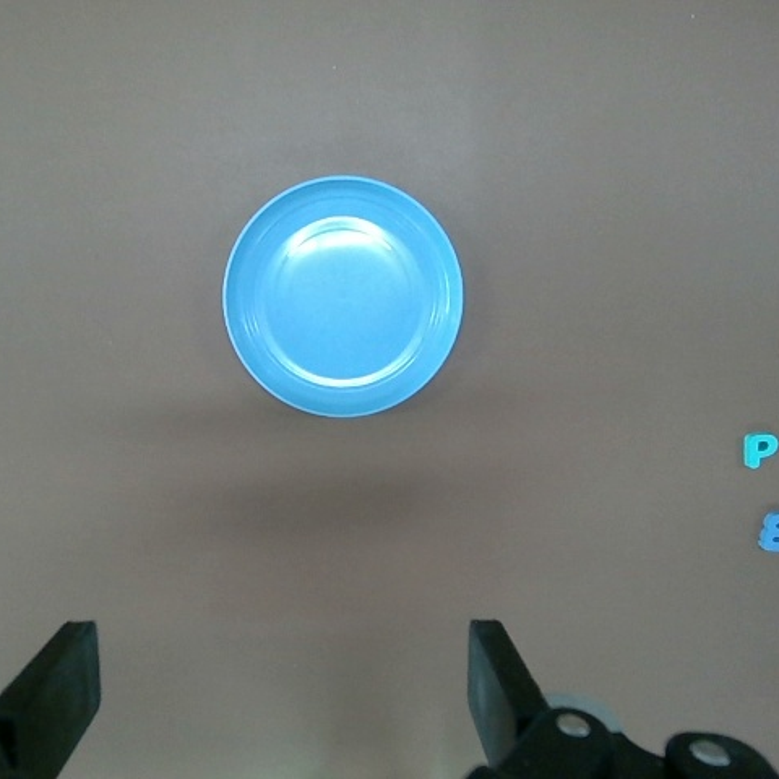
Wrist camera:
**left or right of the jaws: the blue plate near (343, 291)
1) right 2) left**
1

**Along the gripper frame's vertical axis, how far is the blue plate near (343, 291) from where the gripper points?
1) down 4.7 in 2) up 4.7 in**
2

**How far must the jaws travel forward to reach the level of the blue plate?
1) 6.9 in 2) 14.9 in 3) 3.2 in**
2

